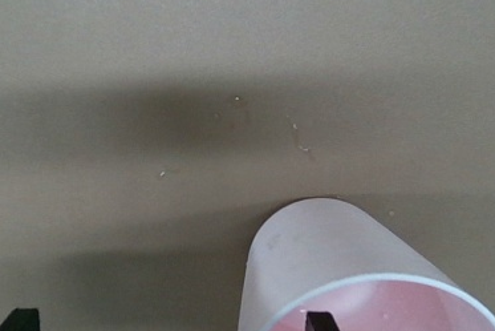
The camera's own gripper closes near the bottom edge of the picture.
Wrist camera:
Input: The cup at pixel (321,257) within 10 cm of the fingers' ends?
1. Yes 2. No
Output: 1
